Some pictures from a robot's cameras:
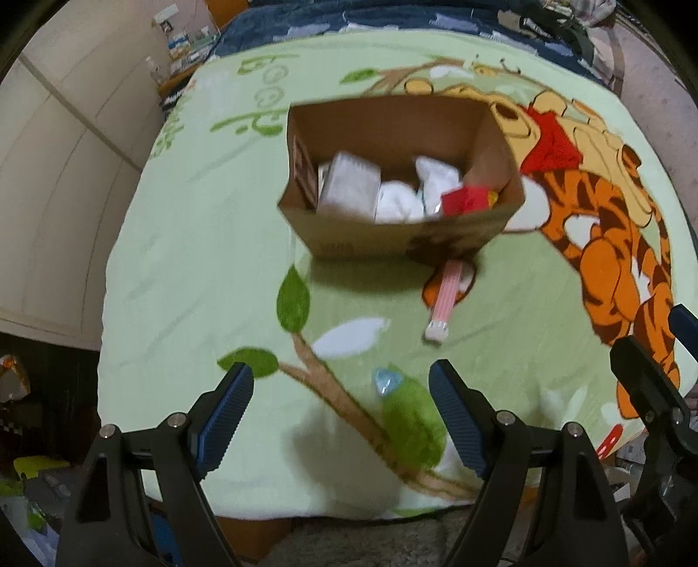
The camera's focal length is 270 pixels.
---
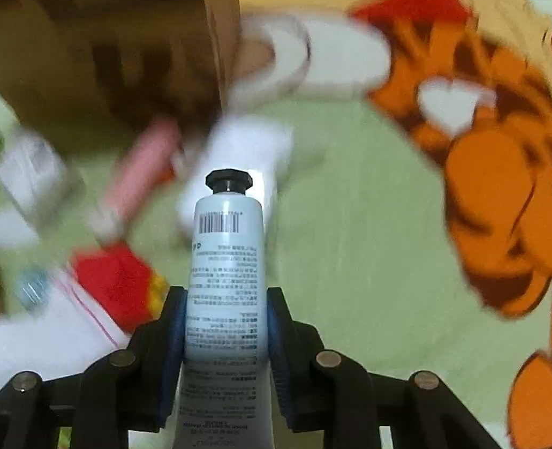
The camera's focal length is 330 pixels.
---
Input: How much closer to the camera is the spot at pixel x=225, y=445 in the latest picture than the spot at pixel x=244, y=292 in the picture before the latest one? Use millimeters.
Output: 295mm.
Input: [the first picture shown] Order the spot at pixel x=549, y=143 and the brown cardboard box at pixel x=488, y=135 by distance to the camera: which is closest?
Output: The brown cardboard box at pixel x=488, y=135.
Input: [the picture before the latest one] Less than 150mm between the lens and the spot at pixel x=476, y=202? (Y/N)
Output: N.
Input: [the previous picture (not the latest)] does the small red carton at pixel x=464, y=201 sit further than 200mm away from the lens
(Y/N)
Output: Y.
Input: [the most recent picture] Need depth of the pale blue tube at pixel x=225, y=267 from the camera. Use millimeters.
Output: Approx. 104mm.
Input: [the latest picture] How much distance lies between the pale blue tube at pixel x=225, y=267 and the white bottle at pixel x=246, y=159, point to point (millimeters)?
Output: Approx. 104mm.
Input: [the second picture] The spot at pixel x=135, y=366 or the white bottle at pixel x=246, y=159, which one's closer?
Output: The spot at pixel x=135, y=366.
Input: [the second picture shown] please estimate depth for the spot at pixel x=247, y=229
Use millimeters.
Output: Approx. 113mm.
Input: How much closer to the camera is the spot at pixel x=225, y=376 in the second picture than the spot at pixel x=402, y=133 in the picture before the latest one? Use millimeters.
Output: 192mm.
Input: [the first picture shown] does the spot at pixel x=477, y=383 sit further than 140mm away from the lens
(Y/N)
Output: Y.
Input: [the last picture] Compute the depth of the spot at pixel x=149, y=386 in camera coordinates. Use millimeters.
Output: Approx. 67mm.
